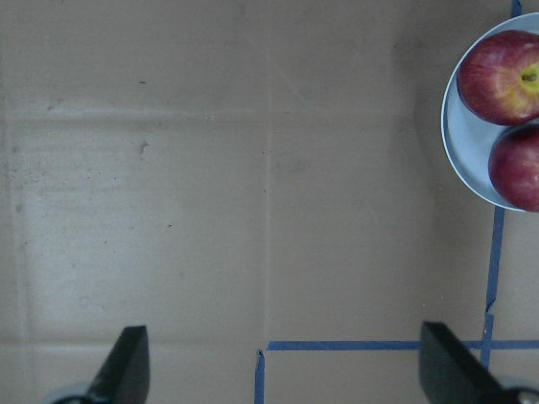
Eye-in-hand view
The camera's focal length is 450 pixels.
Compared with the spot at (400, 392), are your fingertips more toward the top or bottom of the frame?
top
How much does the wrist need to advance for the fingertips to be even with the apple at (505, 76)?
21.0 cm
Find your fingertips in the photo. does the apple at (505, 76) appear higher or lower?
higher
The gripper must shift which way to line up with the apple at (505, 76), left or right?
right
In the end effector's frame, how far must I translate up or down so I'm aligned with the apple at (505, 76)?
11.7 cm up
